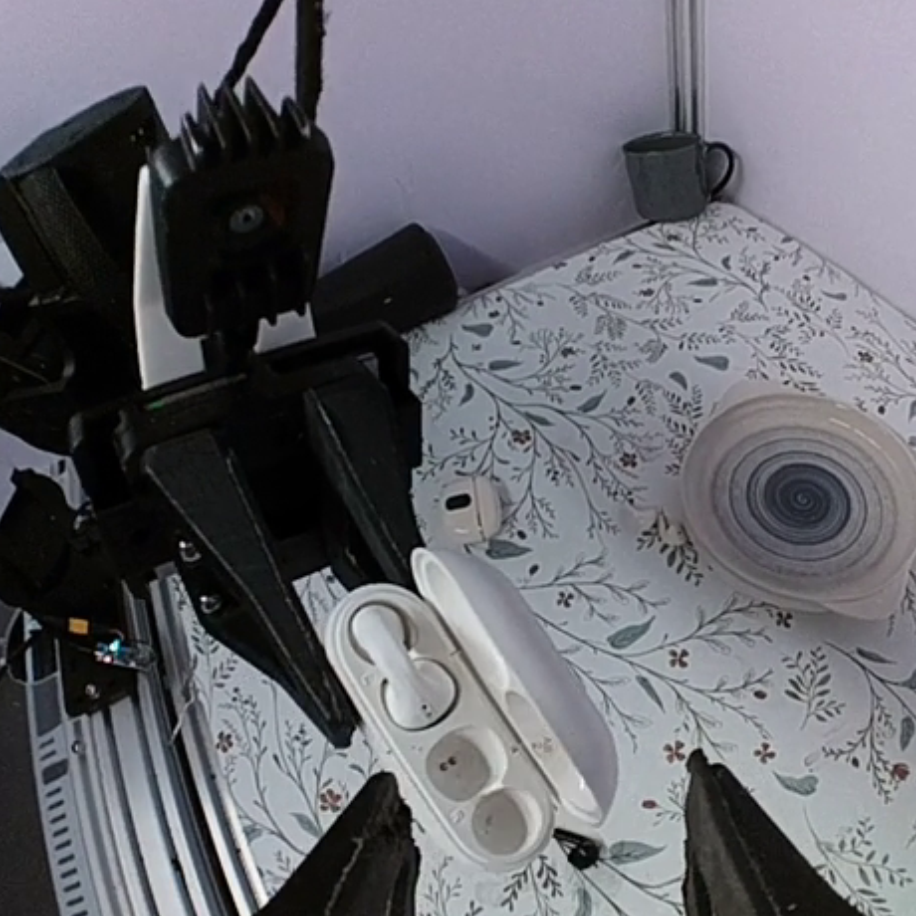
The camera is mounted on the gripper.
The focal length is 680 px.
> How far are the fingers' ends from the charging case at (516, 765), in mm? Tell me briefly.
The distance separating the charging case at (516, 765) from the fingertips is 31 mm.
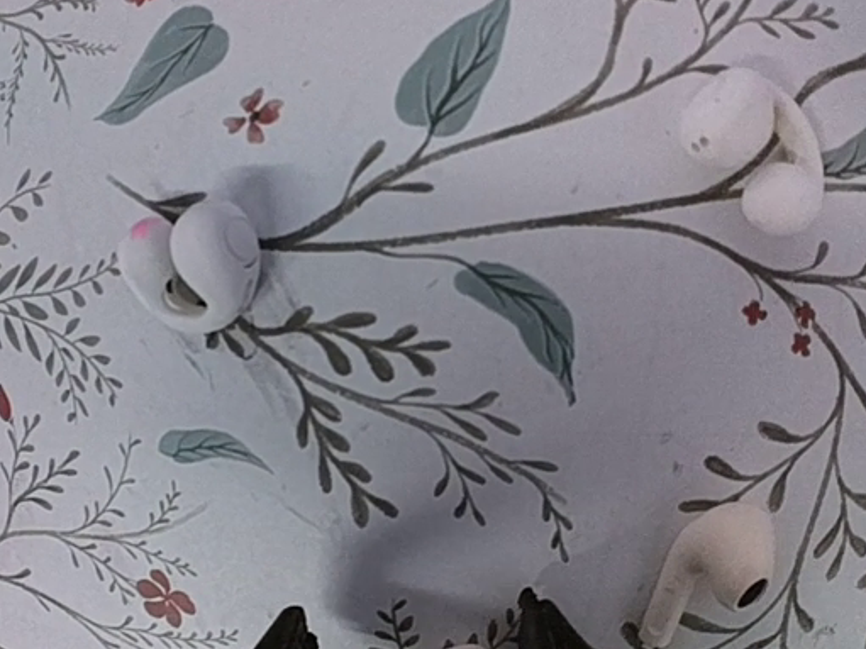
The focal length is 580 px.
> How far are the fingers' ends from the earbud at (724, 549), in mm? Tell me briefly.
The distance separating the earbud at (724, 549) from the fingertips is 54 mm.
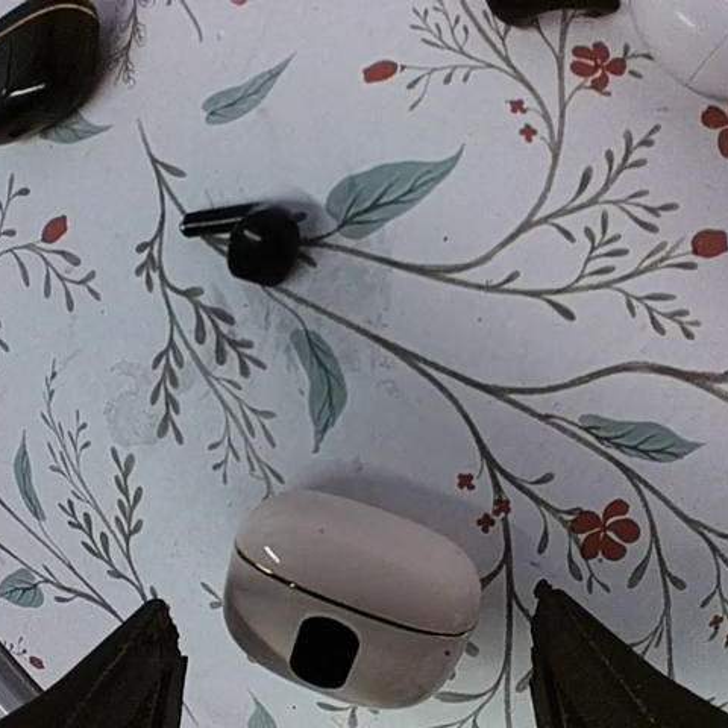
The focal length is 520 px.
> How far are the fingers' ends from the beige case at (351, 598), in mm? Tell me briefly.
The distance separating the beige case at (351, 598) from the fingertips is 10 mm.
